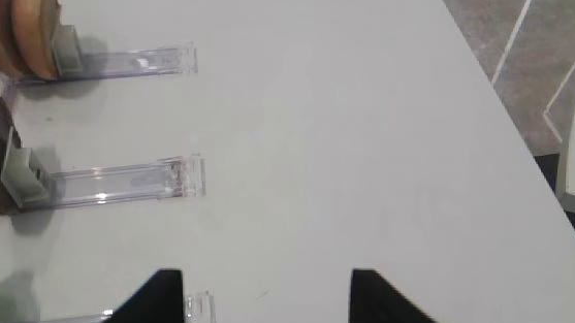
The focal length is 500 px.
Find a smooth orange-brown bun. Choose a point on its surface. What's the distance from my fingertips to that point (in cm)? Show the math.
Where the fingertips would meet: pixel (265, 301), depth ≈ 12.2 cm
Smooth orange-brown bun: pixel (35, 7), depth ≈ 40.5 cm
Ahead = object depth - fingertip depth = 40.5 - 12.2 = 28.3 cm
Right of the fingertips ≈ -18.4 cm
Down from the fingertips ≈ -17.7 cm
Total distance = sqrt(ahead^2 + right^2 + down^2) = sqrt(28.3^2 + (-18.4)^2 + (-17.7)^2) = 38.1 cm
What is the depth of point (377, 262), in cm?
36.3
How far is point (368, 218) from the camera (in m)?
0.386
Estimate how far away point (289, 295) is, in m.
0.344
